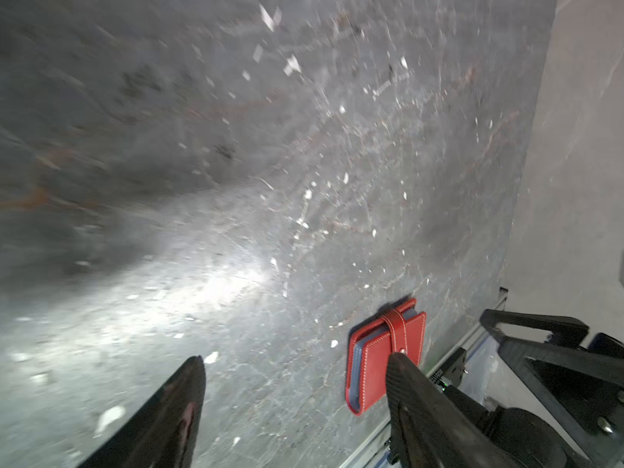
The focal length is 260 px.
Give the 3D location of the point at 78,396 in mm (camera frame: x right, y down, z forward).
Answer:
(-108, 70, 118)

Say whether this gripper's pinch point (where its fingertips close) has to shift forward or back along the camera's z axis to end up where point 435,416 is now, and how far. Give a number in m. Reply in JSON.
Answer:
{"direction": "back", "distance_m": 0.024}

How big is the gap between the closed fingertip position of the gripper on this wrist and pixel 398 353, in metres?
0.038

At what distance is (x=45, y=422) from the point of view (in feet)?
0.368

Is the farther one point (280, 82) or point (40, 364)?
point (280, 82)

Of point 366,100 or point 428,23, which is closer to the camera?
point 366,100

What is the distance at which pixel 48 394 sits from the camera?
0.362 ft

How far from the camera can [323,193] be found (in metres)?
0.188

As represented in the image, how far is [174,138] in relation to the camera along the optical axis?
11.8 centimetres

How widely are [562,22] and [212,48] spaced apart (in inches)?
23.94

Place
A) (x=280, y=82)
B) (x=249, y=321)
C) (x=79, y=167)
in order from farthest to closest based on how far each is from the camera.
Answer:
(x=249, y=321) → (x=280, y=82) → (x=79, y=167)

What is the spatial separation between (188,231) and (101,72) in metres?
0.071

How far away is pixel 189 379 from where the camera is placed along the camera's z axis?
0.079 meters

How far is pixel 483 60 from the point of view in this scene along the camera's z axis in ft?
0.974

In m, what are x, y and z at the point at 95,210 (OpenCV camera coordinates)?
(-0.092, -0.010, 0.106)

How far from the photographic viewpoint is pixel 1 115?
0.270 feet

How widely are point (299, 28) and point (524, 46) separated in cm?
38.9

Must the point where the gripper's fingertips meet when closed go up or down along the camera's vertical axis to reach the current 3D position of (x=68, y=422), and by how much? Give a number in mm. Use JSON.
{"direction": "down", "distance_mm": 34}

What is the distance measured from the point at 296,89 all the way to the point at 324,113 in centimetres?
2.6

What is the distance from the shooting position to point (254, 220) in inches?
6.14

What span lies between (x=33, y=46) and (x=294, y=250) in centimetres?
14.9

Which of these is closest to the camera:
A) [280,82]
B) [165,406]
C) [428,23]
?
[165,406]

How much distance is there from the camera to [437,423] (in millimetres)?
69

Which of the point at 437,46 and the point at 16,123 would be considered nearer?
the point at 16,123

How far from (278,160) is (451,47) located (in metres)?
0.217

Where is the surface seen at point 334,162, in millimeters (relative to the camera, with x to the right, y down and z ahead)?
(15, -48, 187)

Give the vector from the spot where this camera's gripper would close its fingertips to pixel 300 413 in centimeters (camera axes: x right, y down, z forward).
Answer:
(-0.4, 9.7, 13.4)
